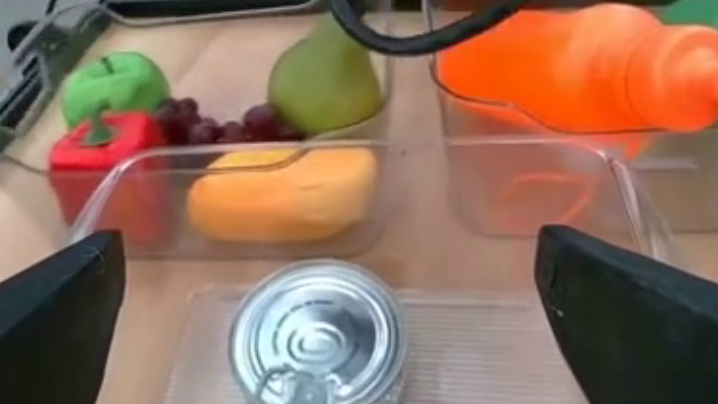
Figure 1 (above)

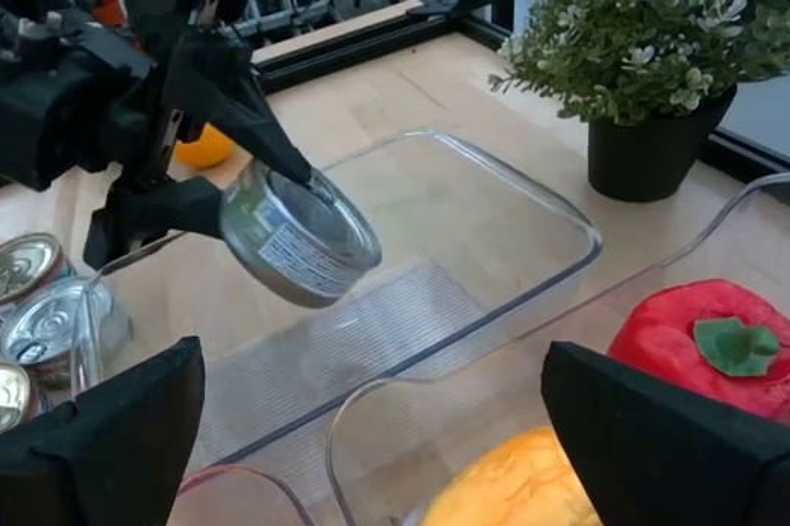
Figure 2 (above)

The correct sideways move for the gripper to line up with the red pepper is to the right.
